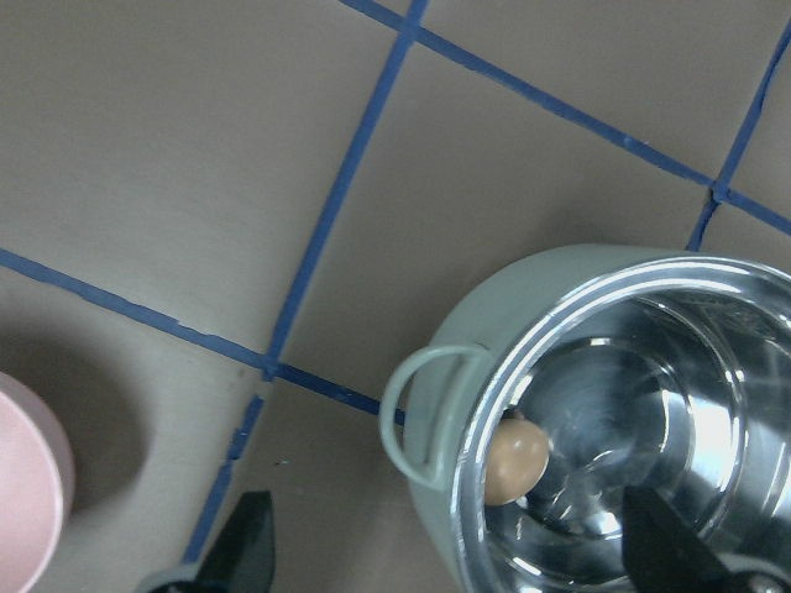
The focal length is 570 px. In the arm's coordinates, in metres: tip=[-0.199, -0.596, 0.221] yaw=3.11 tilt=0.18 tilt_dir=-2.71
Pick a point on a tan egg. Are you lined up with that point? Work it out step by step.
Tan egg: pixel (517, 460)
Going straight down, the gripper lands at: (391, 414)
Gap right in the image ≈ 0.077 m
Gap up in the image ≈ -0.042 m
Image right, in the arm's axes = (cos(yaw), sin(yaw)) = (cos(3.11), sin(3.11)) = (-1.000, 0.032)
Image up, in the arm's axes = (-sin(yaw), cos(yaw)) = (-0.032, -1.000)
Move = gap right · image right + gap up · image up = 0.077 · (-1.000, 0.032) + (-0.042) · (-0.032, -1.000) = (-0.076, 0.044) m
Target = tip + move = (-0.199, -0.596) + (-0.076, 0.044) = (-0.275, -0.552) m
Length of the move = √((-0.076)² + 0.044²) = 0.088 m
Lined up (within 0.02 m)? 0.088 ≥ 0.02, so no
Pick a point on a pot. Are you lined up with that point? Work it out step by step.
Pot: pixel (647, 357)
Going straight down, the gripper lands at: (391, 414)
Gap right in the image ≈ 0.177 m
Gap up in the image ≈ 0.009 m
Image right, in the arm's axes = (cos(yaw), sin(yaw)) = (cos(3.11), sin(3.11)) = (-1.000, 0.032)
Image up, in the arm's axes = (-sin(yaw), cos(yaw)) = (-0.032, -1.000)
Move = gap right · image right + gap up · image up = 0.177 · (-1.000, 0.032) + 0.009 · (-0.032, -1.000) = (-0.177, -0.003) m
Target = tip + move = (-0.199, -0.596) + (-0.177, -0.003) = (-0.376, -0.599) m
Length of the move = √((-0.177)² + (-0.003)²) = 0.177 m
Lined up (within 0.02 m)? 0.177 ≥ 0.02, so no
